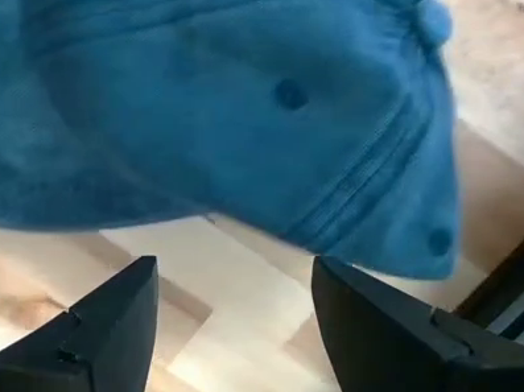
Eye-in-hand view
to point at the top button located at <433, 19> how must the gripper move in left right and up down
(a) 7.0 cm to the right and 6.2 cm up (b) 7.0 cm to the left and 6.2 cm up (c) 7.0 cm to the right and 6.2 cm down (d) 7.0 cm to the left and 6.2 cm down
a
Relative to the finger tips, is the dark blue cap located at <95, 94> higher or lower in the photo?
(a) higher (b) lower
a
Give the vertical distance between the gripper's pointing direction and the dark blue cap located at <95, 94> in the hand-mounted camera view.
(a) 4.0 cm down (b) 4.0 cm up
b
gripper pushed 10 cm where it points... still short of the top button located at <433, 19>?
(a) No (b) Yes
a
